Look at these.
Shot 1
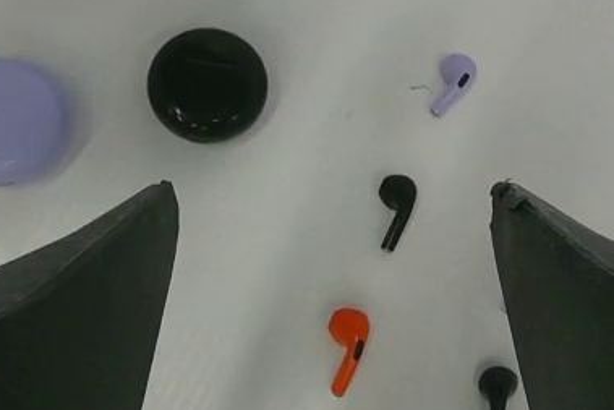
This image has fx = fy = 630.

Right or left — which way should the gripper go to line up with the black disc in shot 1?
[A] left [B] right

A

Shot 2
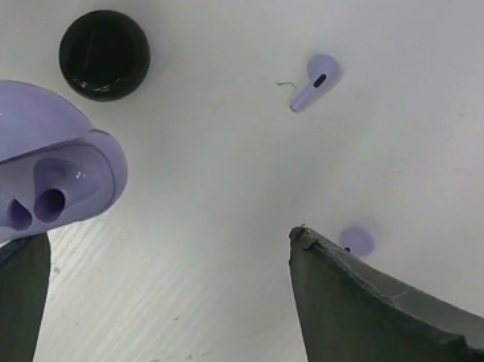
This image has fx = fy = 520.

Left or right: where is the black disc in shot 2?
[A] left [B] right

A

